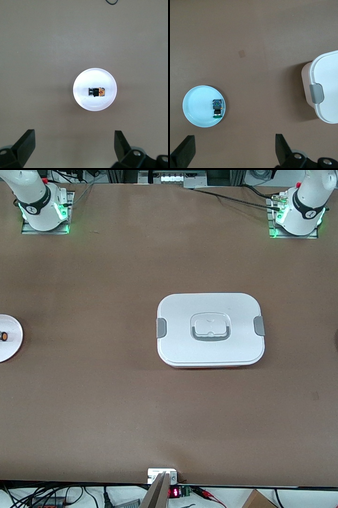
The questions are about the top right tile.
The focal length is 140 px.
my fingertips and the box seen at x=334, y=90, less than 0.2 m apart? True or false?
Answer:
False.
